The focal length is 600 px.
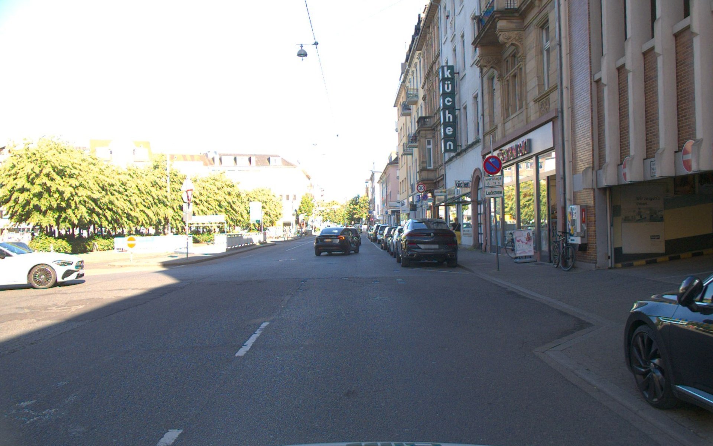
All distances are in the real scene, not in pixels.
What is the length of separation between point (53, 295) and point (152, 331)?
8572mm

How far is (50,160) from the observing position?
36330 millimetres

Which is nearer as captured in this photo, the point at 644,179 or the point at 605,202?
the point at 644,179

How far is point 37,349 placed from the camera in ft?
26.9

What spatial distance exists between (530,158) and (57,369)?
59.3 ft

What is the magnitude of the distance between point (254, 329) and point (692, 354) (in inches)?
239

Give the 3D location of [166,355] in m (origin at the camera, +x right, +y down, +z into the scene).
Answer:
(-2.40, 1.59, 7.35)

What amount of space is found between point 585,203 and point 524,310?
7.43 metres

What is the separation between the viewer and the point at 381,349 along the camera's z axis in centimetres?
755

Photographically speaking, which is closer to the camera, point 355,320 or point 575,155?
point 355,320

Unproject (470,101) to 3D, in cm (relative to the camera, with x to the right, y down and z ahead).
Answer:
(574, -597, 3190)

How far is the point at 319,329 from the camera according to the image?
883cm

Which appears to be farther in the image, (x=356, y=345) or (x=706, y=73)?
(x=706, y=73)

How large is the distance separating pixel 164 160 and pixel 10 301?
4738cm

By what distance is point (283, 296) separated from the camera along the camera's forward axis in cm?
1303

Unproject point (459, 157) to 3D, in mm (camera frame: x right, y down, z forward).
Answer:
(5737, -3496, 35230)

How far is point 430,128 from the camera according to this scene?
45.1m

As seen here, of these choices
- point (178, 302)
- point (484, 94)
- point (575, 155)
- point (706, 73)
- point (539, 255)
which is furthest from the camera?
point (484, 94)

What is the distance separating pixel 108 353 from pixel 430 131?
1549 inches

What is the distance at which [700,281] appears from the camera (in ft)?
13.9

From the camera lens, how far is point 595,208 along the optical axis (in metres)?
16.2

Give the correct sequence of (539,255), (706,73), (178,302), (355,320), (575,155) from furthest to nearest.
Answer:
(539,255) → (575,155) → (178,302) → (706,73) → (355,320)

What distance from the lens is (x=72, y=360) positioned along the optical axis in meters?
7.35
